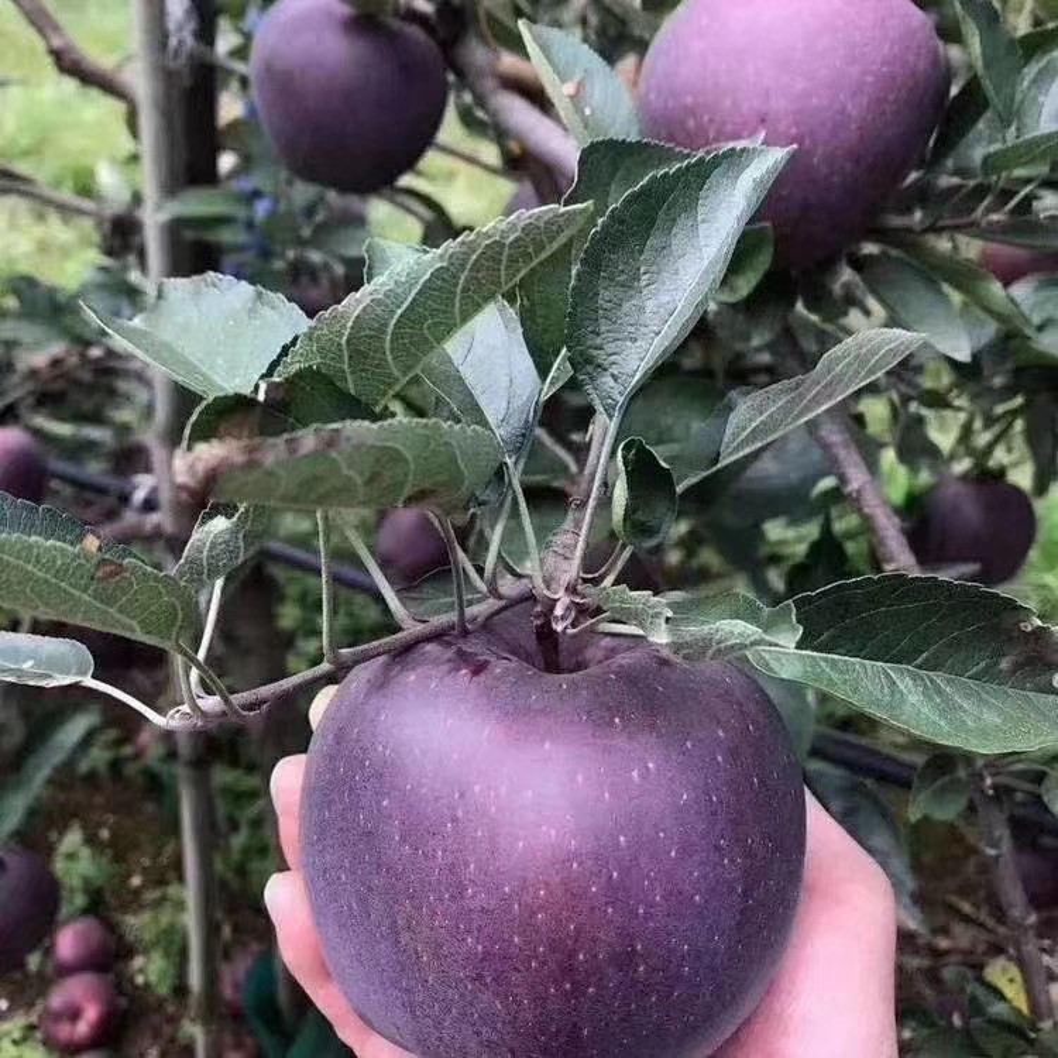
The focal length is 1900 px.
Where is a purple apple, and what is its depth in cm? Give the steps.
Location: (975, 528)
Opposite edges: (914, 524), (1034, 532)
Apparent span = sqrt((1034 - 914)^2 + (532 - 524)^2) = 120 px
Physical span: about 7.1 cm
Distance from the camera = focal length * physical span / apparent span = 1900 * 7.1 / 120 = 112.4 cm
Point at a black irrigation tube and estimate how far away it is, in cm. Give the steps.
Location: (150, 504)
Opposite edges: (48, 464), (375, 588)
Apparent span = sqrt((375 - 48)^2 + (588 - 464)^2) = 350 px
Physical span: about 22.0 cm
Distance from the camera = focal length * physical span / apparent span = 1900 * 22.0 / 350 = 119.4 cm
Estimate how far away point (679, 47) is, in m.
0.770
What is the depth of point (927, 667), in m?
0.596
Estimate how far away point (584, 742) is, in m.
0.585
